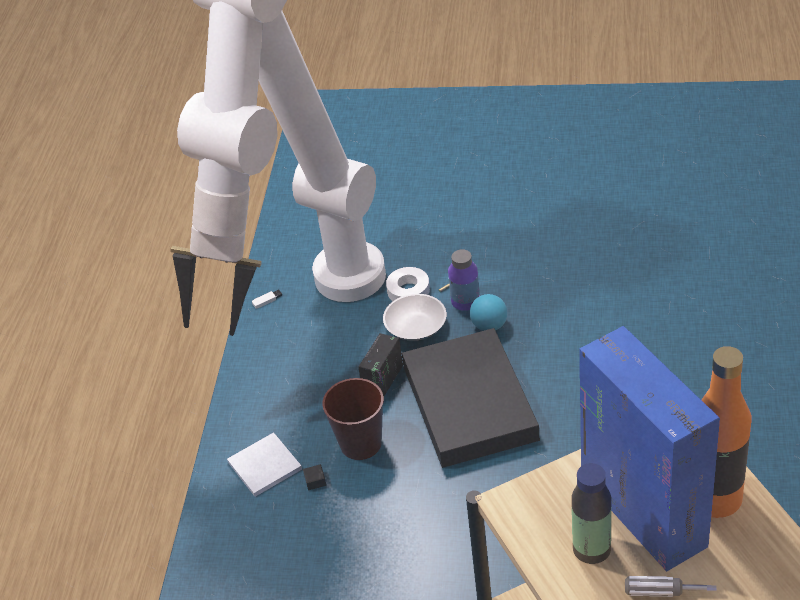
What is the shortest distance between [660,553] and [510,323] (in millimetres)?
677

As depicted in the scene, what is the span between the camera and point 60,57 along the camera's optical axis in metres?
3.924

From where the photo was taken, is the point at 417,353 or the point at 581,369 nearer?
the point at 581,369

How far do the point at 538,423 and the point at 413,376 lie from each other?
193 millimetres

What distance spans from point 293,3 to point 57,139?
80.5 cm

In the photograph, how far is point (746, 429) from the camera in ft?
4.859

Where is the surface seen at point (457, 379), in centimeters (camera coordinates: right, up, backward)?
(8.3, -11.4, -202.7)

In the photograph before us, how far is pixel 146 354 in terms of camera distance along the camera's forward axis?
305.6cm

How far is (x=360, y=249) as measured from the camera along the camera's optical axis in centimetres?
217.9

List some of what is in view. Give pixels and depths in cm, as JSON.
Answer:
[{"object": "ball", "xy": [488, 312], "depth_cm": 209.6}, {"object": "box", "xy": [470, 397], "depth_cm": 200.0}]

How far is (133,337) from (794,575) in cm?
189.4

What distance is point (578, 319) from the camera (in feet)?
7.007

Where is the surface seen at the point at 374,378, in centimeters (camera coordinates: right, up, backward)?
(-3.7, -11.3, -203.2)

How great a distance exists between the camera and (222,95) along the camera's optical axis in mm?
1751

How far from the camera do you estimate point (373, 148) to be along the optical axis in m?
2.485

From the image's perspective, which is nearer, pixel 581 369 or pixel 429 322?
pixel 581 369

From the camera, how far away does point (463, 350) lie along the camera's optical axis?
2067mm

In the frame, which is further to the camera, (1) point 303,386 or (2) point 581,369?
(1) point 303,386
